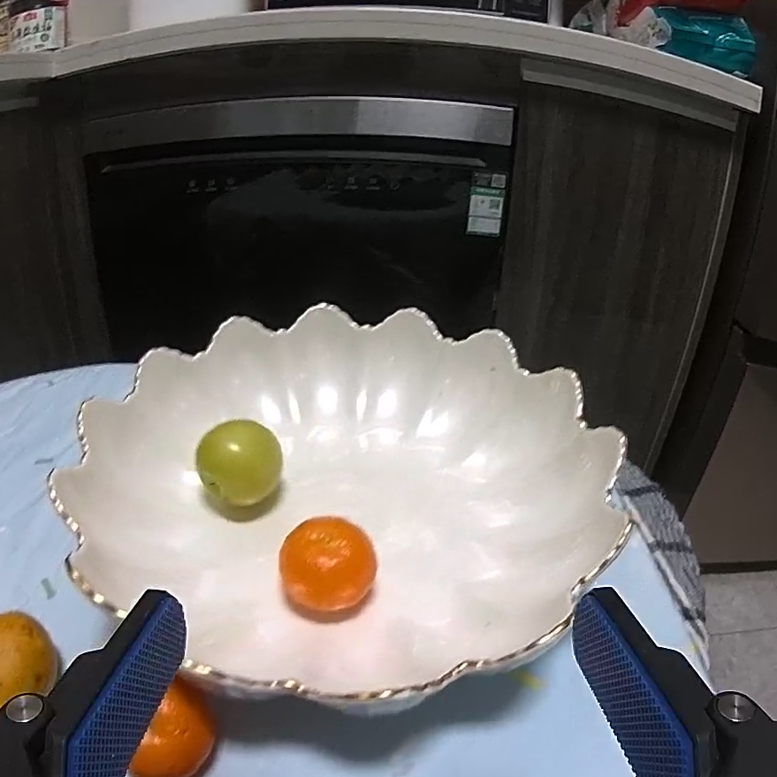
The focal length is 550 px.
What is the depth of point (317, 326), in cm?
37.0
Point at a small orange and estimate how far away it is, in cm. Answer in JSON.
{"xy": [327, 562], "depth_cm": 23.1}
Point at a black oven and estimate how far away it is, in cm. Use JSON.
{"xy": [300, 233], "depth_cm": 68.3}
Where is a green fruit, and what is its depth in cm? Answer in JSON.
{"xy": [239, 460], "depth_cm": 28.1}
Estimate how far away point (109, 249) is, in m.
0.697
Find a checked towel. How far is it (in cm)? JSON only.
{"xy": [663, 534], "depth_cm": 29.9}
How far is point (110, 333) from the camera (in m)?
0.782
